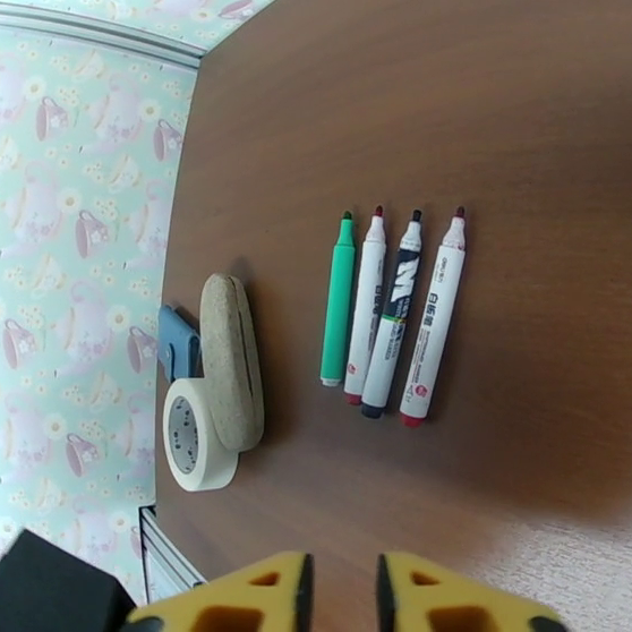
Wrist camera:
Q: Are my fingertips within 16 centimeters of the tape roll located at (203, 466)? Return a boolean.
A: False
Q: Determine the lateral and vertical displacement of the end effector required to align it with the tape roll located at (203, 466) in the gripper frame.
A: Left by 14.6 centimeters / down by 22.7 centimeters
